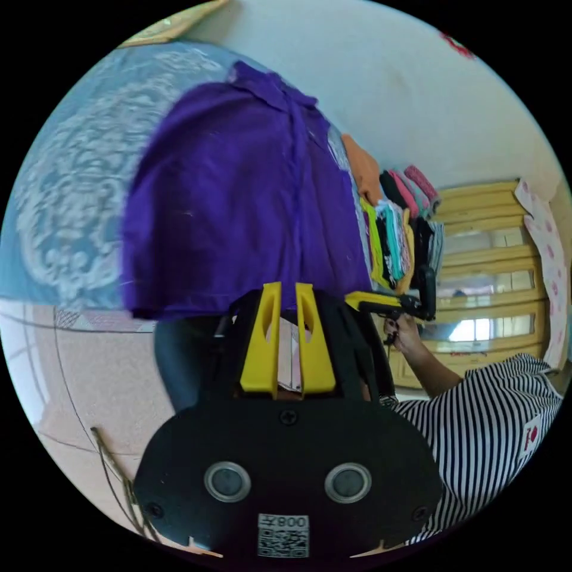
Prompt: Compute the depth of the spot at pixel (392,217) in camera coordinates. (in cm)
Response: Roughly 73.6 cm.

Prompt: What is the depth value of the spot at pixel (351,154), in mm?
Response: Depth: 778 mm.

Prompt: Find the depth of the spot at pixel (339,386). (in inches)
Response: Maybe 2.4 in.

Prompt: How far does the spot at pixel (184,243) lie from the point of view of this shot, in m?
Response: Close to 0.217 m.

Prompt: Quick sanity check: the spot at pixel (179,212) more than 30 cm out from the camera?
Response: no

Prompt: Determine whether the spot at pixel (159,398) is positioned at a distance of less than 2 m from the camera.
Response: yes

